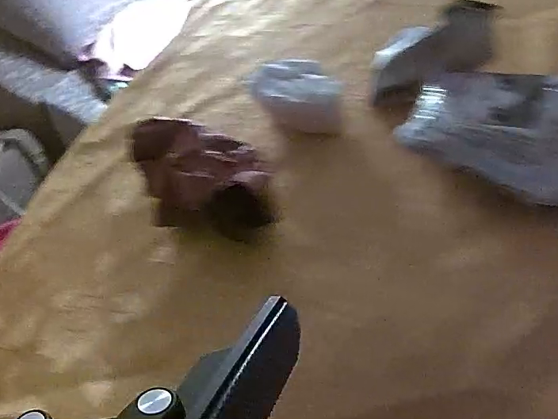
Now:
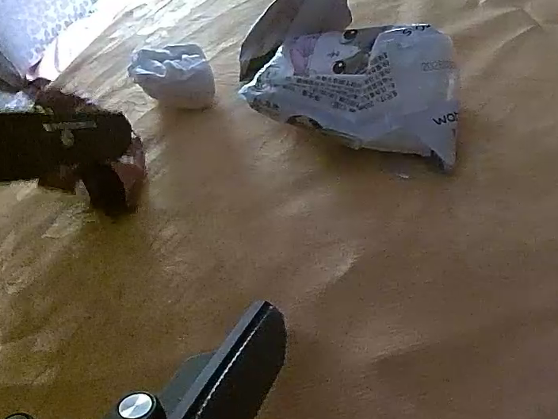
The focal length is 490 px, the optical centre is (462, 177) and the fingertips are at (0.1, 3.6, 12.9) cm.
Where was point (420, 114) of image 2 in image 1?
out of view
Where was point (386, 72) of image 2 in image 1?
out of view
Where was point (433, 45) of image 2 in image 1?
out of view
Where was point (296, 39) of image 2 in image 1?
[439, 75]
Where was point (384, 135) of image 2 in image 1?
[554, 192]
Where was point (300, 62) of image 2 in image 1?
[457, 105]
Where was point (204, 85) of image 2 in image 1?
[335, 110]
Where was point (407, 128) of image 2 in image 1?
out of view
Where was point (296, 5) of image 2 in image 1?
[445, 42]
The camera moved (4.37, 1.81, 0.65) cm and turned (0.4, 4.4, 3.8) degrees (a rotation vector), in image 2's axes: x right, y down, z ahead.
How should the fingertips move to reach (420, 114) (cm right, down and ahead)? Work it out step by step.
In image 1: out of view, so can't triangulate
Depth by eye ≈ 15.6 cm
Right of the camera = (x − centre x) × depth ÷ focal length = (420 − 462) × 15.6 ÷ 490 = -1.3 cm
Down from the camera = (y − centre y) × depth ÷ focal length = (114 − 177) × 15.6 ÷ 490 = -2.0 cm
From the fingertips = (right, down, depth) − fingertips = (-1.3, -2.0, 15.6) − (0.1, 3.6, 12.9) = (-1.4, -5.6, 2.7) cm
Between the fingers? no
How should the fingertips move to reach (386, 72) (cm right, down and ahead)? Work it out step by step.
In image 1: out of view, so can't triangulate
Depth by eye ≈ 15.6 cm
Right of the camera = (x − centre x) × depth ÷ focal length = (386 − 462) × 15.6 ÷ 490 = -2.4 cm
Down from the camera = (y − centre y) × depth ÷ focal length = (72 − 177) × 15.6 ÷ 490 = -3.3 cm
From the fingertips = (right, down, depth) − fingertips = (-2.4, -3.3, 15.6) − (0.1, 3.6, 12.9) = (-2.5, -6.9, 2.7) cm
Between the fingers? no
